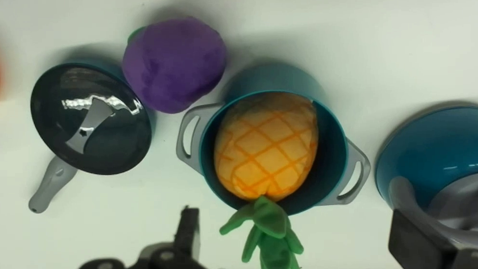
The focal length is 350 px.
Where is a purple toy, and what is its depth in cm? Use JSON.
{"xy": [175, 63], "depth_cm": 25.9}
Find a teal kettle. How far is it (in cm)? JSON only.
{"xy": [450, 145], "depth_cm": 28.8}
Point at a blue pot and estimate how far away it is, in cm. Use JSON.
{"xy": [276, 77], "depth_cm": 27.0}
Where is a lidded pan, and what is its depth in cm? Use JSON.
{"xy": [93, 125], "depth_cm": 31.3}
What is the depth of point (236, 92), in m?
0.265
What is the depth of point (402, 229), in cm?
14.8
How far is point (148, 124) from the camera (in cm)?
32.1
